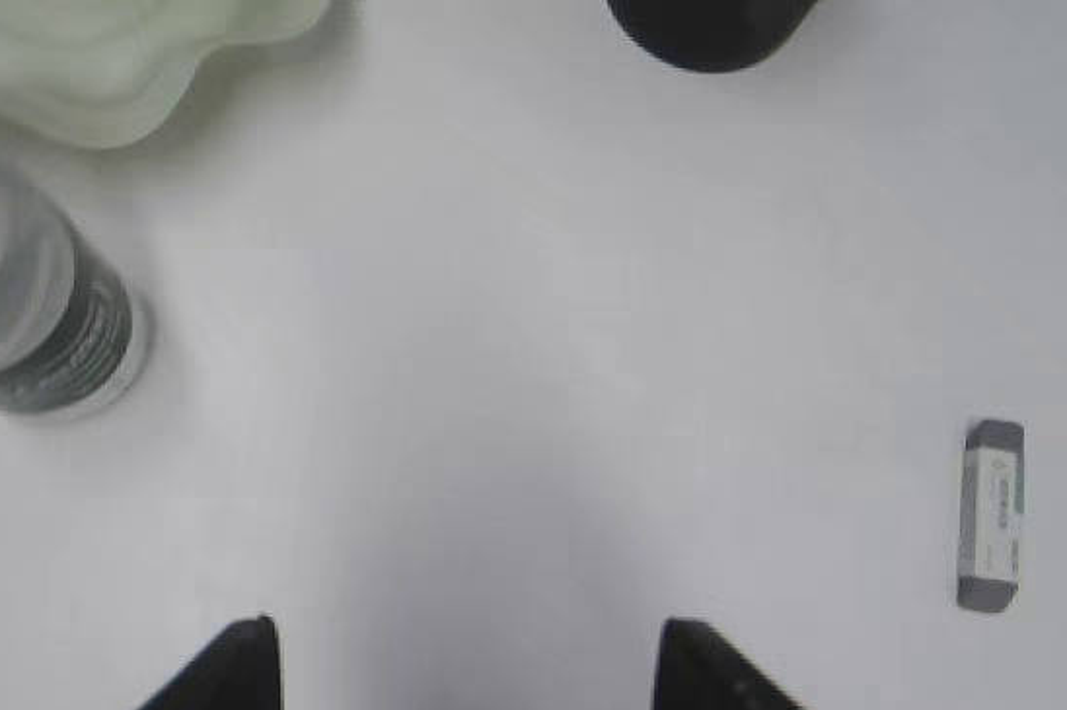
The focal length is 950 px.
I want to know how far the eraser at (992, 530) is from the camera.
32.1 cm
